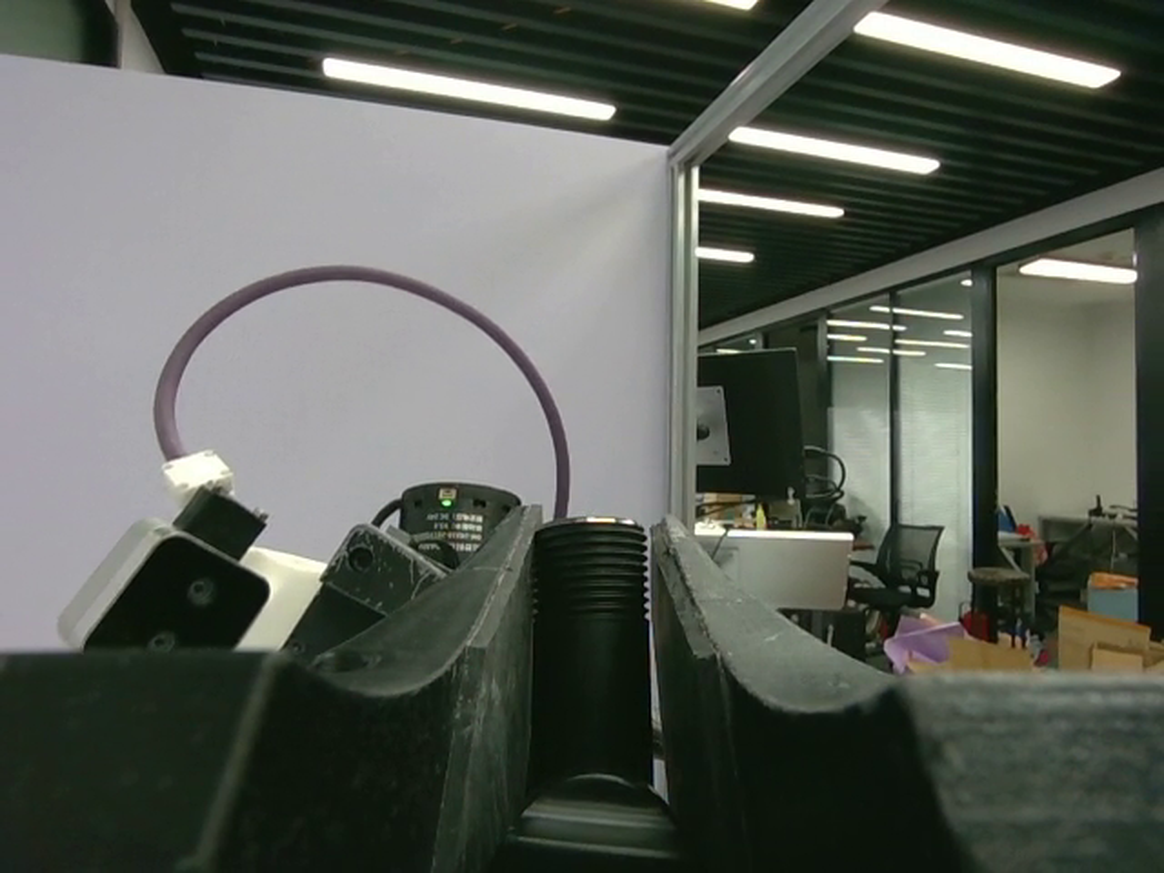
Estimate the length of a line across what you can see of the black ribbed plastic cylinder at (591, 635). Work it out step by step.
Real size ≈ 4.3 cm
Opposite edges: (591, 517), (591, 773)
Size in the image = 773 - 517 = 256 px
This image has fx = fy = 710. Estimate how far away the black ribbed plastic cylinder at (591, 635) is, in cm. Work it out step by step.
Distance from the camera = focal length · real size / size in the image = 710 · 4.3 / 256 = 11.9 cm
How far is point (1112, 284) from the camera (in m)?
4.12
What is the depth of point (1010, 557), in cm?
424.0
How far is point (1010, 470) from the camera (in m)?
4.38
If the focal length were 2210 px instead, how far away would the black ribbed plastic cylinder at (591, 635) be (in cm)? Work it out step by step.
Distance from the camera = focal length · real size / size in the image = 2210 · 4.3 / 256 = 37.1 cm
